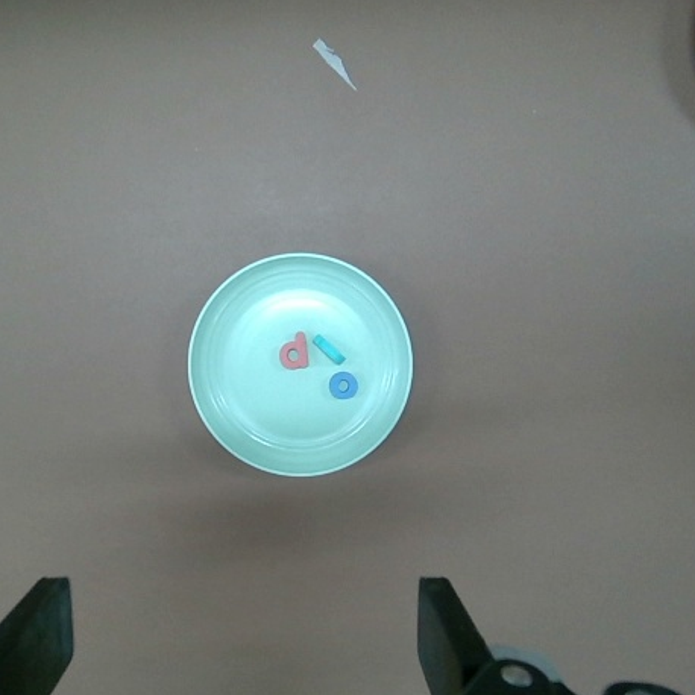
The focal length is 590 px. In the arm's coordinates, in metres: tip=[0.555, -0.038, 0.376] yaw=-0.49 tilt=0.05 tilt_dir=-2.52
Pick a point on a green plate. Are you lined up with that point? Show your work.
Green plate: at (298, 405)
Going straight down, the gripper lands at: (282, 380)
Gap right in the image ≈ 0.014 m
Gap up in the image ≈ -0.023 m
Image right, in the arm's axes = (cos(yaw), sin(yaw)) = (cos(-0.49), sin(-0.49)) = (0.882, -0.471)
Image up, in the arm's axes = (-sin(yaw), cos(yaw)) = (0.471, 0.882)
Move = gap right * image right + gap up * image up = 0.014 * (0.882, -0.471) + (-0.023) * (0.471, 0.882) = (0.002, -0.027) m
Target = tip + move = (0.555, -0.038) + (0.002, -0.027) = (0.557, -0.065) m
Length of the move = sqrt(0.002^2 + (-0.027)^2) = 0.027 m
Lined up (within 0.02 m)? 0.027 >= 0.02, so no
